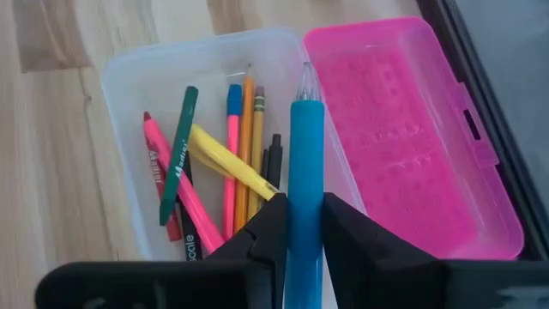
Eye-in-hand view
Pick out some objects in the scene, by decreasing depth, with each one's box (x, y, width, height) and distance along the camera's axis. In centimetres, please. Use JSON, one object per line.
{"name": "pink plastic lid", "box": [305, 18, 218, 241], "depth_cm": 24.8}
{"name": "pink highlighter", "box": [223, 84, 20, 155], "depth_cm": 20.3}
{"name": "black marker", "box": [267, 134, 15, 55], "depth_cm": 20.2}
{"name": "black marker", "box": [261, 149, 8, 31], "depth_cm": 19.9}
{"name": "clear plastic box", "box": [102, 29, 262, 231], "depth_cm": 19.7}
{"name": "yellow pencil", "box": [247, 86, 18, 135], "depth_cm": 18.9}
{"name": "orange pencil", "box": [234, 66, 20, 167], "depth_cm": 18.4}
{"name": "yellow marker", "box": [189, 124, 90, 77], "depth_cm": 18.0}
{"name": "red marker", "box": [144, 112, 38, 130], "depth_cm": 17.8}
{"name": "black marker", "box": [176, 152, 26, 109], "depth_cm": 17.6}
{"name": "green marker", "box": [160, 86, 38, 140], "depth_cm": 17.3}
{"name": "pink highlighter", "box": [143, 118, 81, 135], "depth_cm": 16.8}

